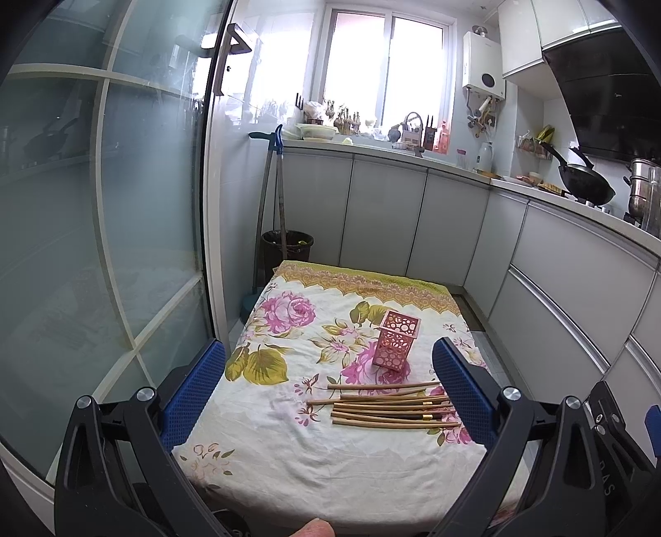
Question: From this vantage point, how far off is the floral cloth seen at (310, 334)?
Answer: 58.1 cm

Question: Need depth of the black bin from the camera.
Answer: 116.2 cm

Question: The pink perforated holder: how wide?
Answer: 6.5 cm

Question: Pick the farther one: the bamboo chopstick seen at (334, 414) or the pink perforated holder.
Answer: the pink perforated holder

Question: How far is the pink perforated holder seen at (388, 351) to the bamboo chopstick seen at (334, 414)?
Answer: 17.4 cm

